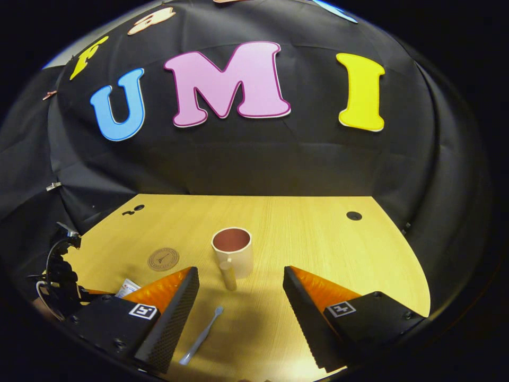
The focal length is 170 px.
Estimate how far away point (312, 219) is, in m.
0.462
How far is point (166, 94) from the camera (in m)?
0.409
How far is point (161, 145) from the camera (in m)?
0.535
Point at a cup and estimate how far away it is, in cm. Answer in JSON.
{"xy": [231, 240], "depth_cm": 33.7}
